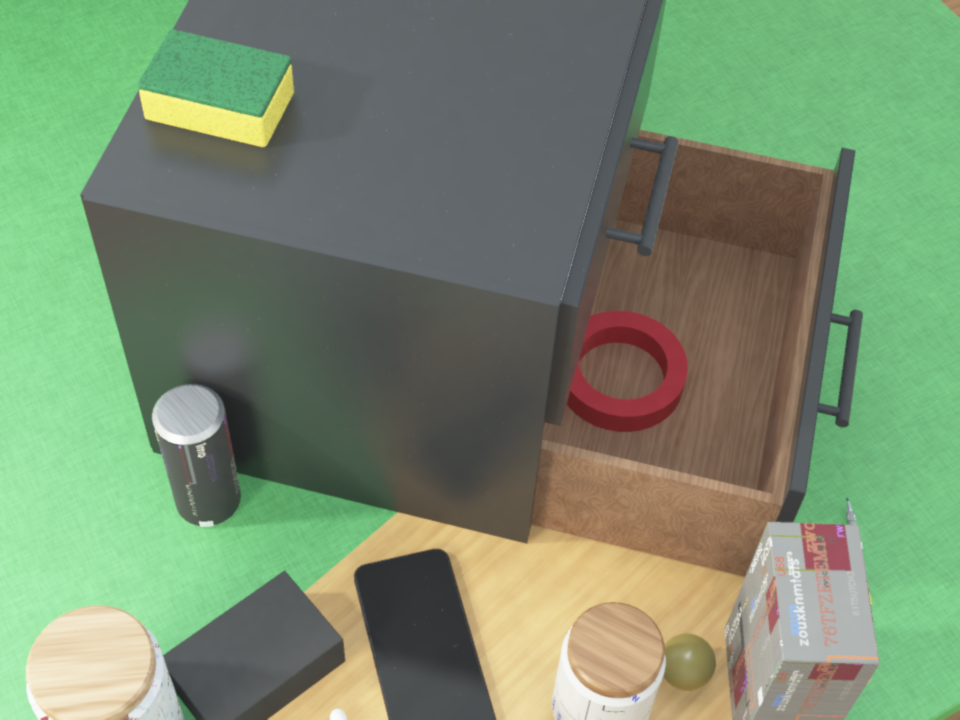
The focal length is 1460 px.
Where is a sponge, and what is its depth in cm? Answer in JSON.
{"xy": [217, 87], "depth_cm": 97.2}
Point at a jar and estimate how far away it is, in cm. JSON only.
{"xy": [99, 669], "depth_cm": 95.1}
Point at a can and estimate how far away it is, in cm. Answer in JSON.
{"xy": [197, 454], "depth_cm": 108.2}
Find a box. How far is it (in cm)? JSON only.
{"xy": [801, 626], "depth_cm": 95.3}
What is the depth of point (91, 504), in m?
1.183
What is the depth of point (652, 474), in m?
1.073
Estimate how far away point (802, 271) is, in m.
1.243
